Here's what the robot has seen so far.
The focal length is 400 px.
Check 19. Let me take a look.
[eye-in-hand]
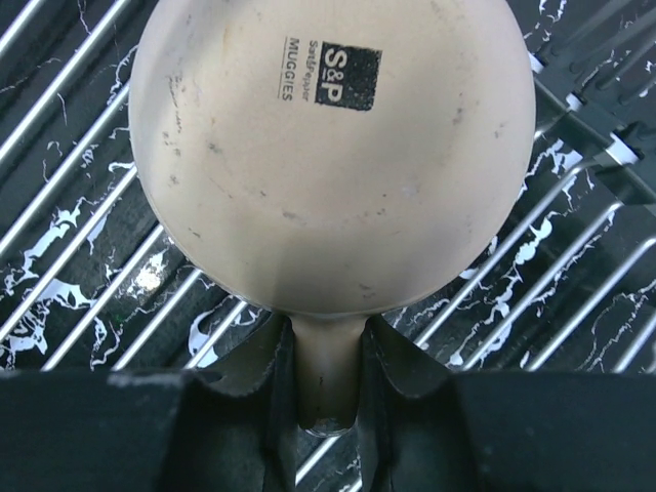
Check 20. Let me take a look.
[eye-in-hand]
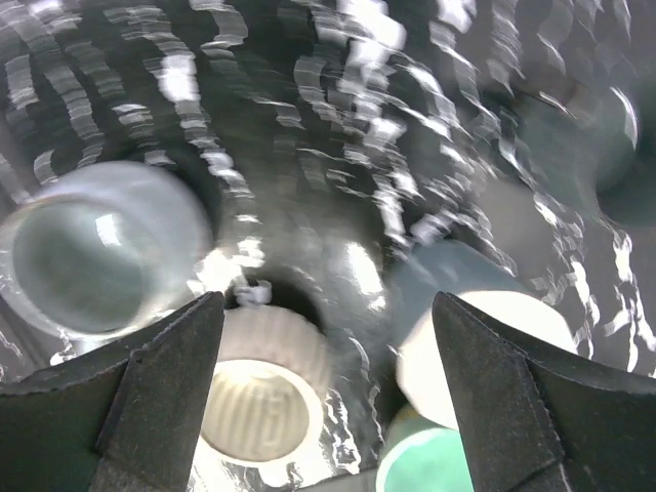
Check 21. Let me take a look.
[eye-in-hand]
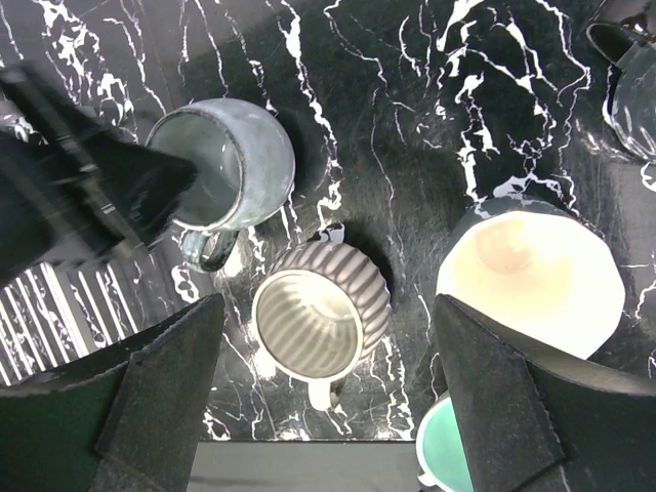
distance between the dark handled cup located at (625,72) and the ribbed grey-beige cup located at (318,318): 27.4 cm
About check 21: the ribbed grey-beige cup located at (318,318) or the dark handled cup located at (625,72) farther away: the ribbed grey-beige cup
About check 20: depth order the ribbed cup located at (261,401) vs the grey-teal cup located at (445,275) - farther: the ribbed cup
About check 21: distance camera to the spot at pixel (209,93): 34.1 cm
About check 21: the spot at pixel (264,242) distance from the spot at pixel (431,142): 16.6 cm
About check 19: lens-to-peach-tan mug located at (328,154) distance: 7.0 cm
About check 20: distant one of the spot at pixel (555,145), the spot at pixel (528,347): the spot at pixel (555,145)
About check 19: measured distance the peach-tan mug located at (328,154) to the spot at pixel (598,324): 22.7 cm
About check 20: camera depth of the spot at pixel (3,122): 25.9 cm
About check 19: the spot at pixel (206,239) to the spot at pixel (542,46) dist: 21.5 cm
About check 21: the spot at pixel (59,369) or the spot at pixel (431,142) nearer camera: the spot at pixel (59,369)
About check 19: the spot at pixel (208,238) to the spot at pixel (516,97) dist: 6.5 cm
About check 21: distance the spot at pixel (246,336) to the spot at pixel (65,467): 34.1 cm
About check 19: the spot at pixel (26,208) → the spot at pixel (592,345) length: 32.0 cm
